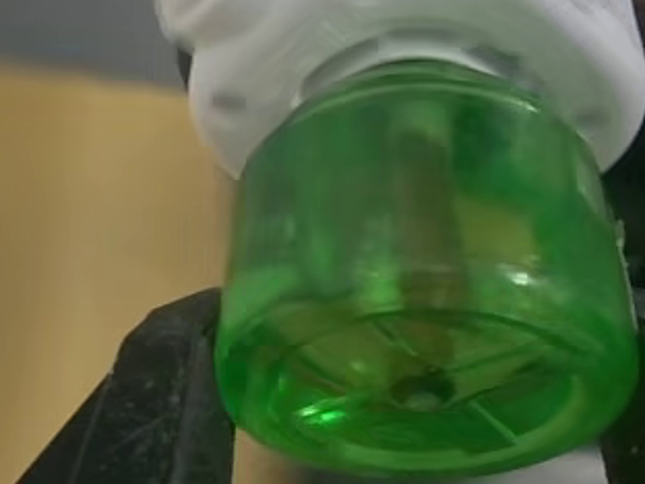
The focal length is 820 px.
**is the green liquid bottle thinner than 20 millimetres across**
No.

